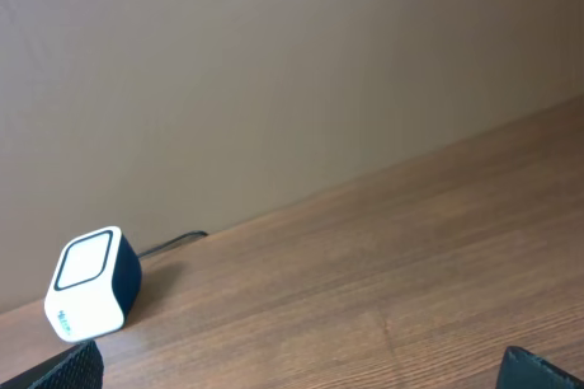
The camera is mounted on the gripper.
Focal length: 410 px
The gap between the jaw tips and the white cube scanner at (x=93, y=291) is about 44 cm.
